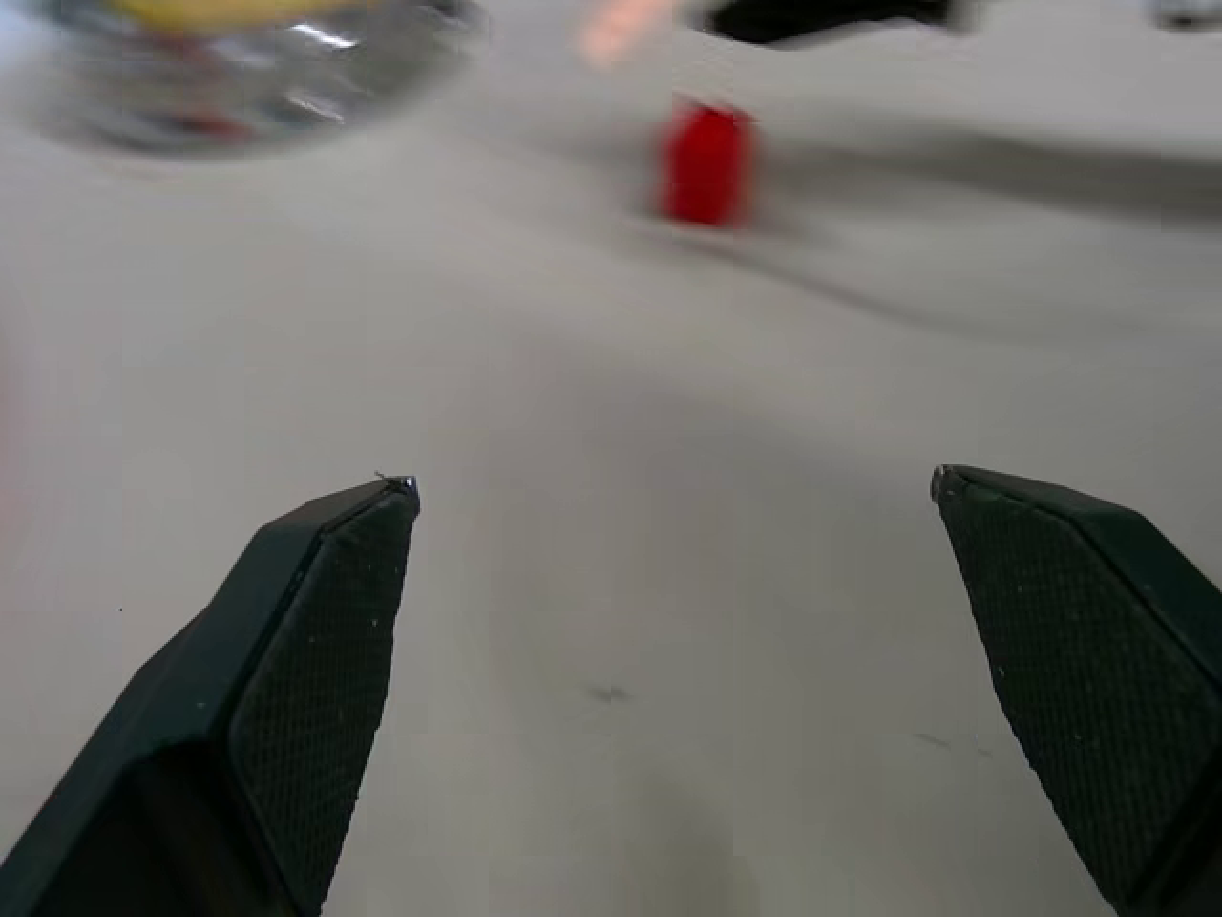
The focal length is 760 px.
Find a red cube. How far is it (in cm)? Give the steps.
Pixel: (707, 161)
Opposite edges: (702, 224), (711, 106)
Size in the image = sqrt((711 - 702)^2 + (224 - 106)^2) = 118 px
Actual size ≈ 4.2 cm
Distance from the camera = focal length * actual size / size in the image = 760 * 4.2 / 118 = 27.1 cm
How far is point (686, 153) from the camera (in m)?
0.28
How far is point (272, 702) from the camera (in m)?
0.06
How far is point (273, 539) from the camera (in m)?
0.07
